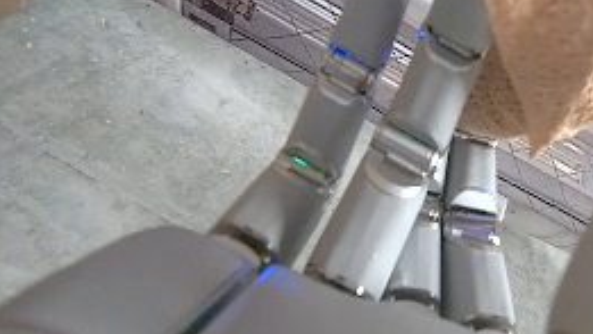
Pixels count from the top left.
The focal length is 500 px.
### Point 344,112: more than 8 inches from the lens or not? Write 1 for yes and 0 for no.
0

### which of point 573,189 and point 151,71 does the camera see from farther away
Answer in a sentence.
As for point 573,189 and point 151,71, the farther away is point 151,71.

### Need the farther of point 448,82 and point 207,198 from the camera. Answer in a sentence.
From the camera's viewpoint, the farther of point 448,82 and point 207,198 is point 207,198.

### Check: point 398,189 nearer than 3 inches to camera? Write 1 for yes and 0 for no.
0

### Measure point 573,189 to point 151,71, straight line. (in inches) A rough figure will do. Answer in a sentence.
Taking depth into account, point 573,189 and point 151,71 are 22 inches apart.

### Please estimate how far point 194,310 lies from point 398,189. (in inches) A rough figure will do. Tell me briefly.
The distance of point 194,310 from point 398,189 is about 2 inches.

